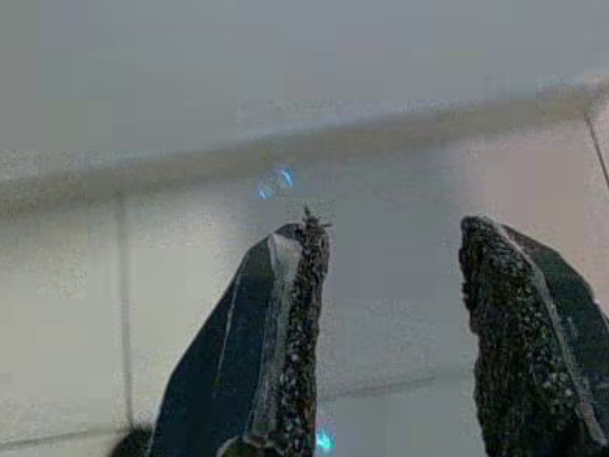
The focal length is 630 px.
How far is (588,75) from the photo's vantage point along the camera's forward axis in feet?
2.155

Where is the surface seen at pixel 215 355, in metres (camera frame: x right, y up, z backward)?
(-0.011, -0.015, -0.080)

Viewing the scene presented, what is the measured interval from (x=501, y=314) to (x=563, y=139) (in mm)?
719

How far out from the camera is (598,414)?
0.069 m

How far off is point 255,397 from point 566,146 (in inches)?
29.47

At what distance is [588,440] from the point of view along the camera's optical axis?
0.068 m

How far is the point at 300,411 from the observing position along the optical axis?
0.082m

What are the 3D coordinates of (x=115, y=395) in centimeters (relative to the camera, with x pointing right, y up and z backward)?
(-20.0, -17.6, -70.5)

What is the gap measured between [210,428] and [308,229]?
4.1cm

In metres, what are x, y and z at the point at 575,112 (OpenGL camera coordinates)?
(0.327, 0.139, -0.732)

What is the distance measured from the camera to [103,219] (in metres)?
0.773

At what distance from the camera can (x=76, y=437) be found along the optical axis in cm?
70.1

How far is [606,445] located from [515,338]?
0.020 metres

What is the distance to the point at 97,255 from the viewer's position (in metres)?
0.760

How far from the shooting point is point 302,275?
0.307 feet

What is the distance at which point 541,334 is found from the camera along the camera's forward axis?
79mm

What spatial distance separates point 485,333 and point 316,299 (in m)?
0.028
